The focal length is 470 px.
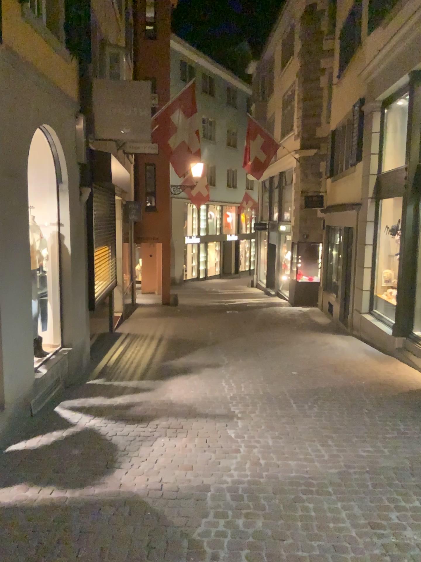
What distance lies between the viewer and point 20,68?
14.0 ft

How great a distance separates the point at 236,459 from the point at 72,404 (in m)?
1.99

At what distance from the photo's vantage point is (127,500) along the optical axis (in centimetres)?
300

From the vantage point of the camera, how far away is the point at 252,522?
9.20 ft

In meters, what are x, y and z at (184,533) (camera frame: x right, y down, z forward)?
(-0.15, 1.48, 2.67)

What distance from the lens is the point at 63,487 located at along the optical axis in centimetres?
314

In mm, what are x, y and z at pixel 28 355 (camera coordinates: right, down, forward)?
(-1664, 741, 4297)

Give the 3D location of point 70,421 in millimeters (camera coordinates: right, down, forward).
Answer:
(-1302, 1368, 4367)

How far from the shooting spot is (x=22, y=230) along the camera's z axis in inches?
165

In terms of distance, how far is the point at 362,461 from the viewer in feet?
12.2

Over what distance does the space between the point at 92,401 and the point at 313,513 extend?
2.74 meters

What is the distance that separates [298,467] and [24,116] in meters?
3.83

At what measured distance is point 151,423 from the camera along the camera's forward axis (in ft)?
14.4

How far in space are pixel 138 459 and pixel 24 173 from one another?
8.62 ft

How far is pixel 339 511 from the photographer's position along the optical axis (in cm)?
296

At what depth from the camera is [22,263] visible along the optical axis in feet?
13.8
